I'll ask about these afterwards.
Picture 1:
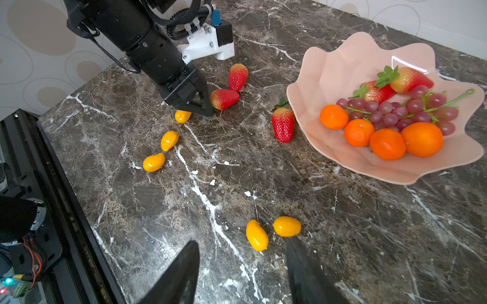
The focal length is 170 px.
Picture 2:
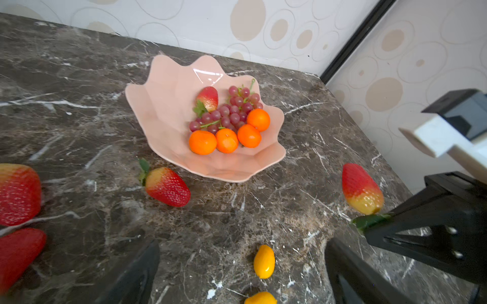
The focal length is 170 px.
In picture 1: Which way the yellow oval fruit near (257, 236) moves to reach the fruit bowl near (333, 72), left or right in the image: right.
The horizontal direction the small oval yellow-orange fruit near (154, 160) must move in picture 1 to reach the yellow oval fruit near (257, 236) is right.
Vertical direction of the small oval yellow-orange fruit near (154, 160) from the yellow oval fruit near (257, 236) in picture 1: up
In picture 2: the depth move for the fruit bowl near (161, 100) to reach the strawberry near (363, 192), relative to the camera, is closer
